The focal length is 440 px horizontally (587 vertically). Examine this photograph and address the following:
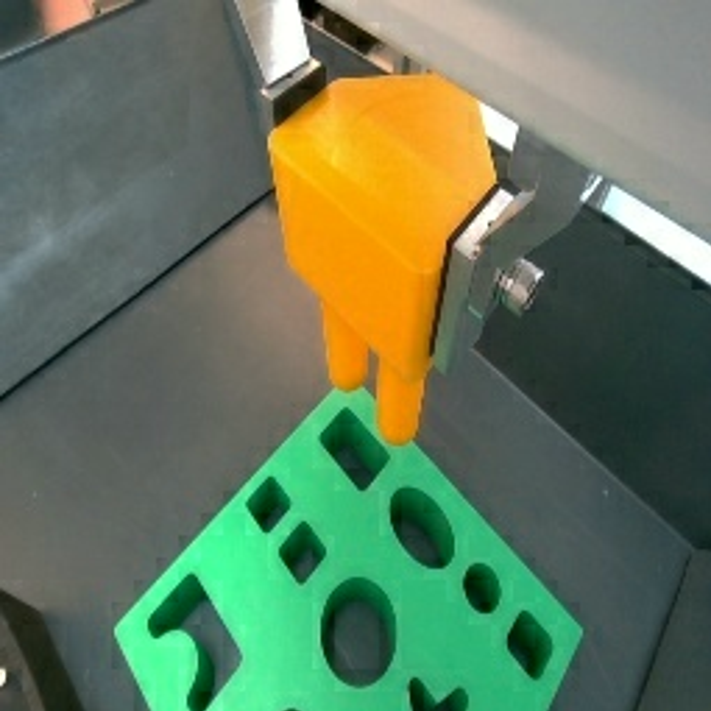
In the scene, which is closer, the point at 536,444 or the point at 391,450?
the point at 391,450

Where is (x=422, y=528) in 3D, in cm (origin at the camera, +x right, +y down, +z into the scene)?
(5.6, 10.9, 36.6)

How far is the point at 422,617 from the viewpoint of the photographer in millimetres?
297

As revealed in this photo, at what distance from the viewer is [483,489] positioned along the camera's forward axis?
39.3 centimetres

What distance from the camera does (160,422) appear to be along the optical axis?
41.2cm

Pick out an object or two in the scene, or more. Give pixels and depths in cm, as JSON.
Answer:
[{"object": "rectangular cut-out", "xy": [352, 439], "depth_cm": 39.3}]

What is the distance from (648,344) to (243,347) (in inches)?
14.29

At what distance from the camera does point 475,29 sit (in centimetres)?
7.3

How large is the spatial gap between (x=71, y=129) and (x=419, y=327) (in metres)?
0.457

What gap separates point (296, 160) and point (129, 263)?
1.361 feet

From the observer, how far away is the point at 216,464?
395 millimetres

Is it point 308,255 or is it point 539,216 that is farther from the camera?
point 308,255

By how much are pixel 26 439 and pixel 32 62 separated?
0.260 meters

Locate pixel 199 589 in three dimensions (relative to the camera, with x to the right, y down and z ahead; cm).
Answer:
(-11.8, 13.3, 32.6)

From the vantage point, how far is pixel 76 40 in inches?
16.22

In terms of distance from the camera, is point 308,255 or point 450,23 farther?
point 308,255

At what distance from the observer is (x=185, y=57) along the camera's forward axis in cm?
48.0

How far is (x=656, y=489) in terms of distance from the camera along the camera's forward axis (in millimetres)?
379
